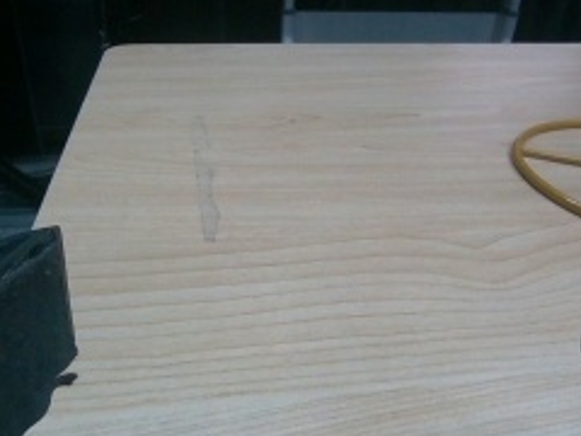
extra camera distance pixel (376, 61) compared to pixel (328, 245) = 25.7 cm
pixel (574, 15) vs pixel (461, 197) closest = pixel (461, 197)
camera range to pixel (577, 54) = 55.2 cm
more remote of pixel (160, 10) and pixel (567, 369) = pixel (160, 10)
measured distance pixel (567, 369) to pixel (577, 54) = 47.6 cm
